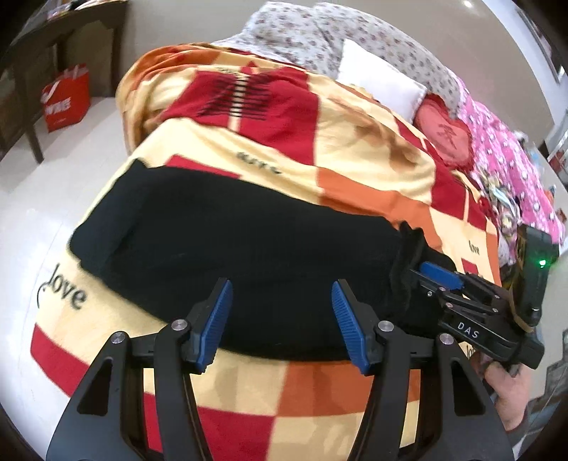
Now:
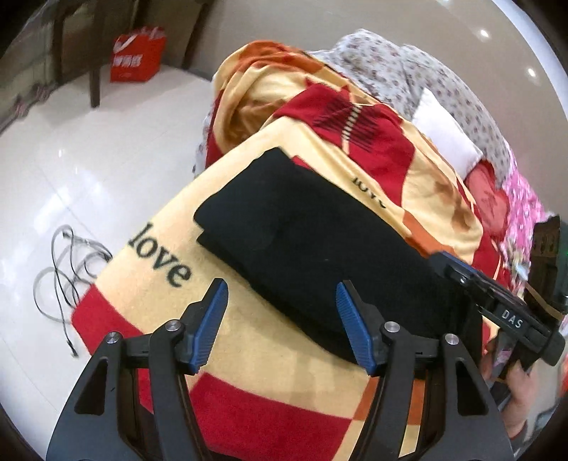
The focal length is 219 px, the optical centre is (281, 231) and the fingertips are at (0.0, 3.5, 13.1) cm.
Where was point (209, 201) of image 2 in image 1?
[77, 233]
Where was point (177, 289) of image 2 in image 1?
[80, 311]
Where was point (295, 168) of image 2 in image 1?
[158, 172]
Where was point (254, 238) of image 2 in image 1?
[102, 256]
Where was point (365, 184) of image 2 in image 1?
[254, 156]
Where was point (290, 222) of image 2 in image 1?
[136, 231]
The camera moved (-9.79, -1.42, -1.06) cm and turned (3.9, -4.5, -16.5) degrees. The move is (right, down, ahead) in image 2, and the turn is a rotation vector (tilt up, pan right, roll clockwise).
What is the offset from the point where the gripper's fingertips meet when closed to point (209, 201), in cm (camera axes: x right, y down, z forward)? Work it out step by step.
In image 1: (77, 233)
Lens distortion: too large to triangulate
Depth by eye: about 13.6 cm
Right of the camera: about -4.6 cm
Down from the camera: about -2.0 cm
Offset = (right, down, depth) - fingertips = (-4.6, -2.0, 13.6) - (0.0, 3.5, 13.1) = (-4.6, -5.5, 0.5) cm
Between the fingers? no
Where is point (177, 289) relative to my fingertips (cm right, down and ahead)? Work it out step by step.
In image 1: (80, 311)
Lens distortion: too large to triangulate
Depth by eye: about 13.0 cm
Right of the camera: about -6.9 cm
Down from the camera: about 3.9 cm
Offset = (right, down, depth) - fingertips = (-6.9, 3.9, 13.0) - (0.0, 3.5, 13.1) = (-6.9, 0.4, -0.1) cm
Between the fingers? no
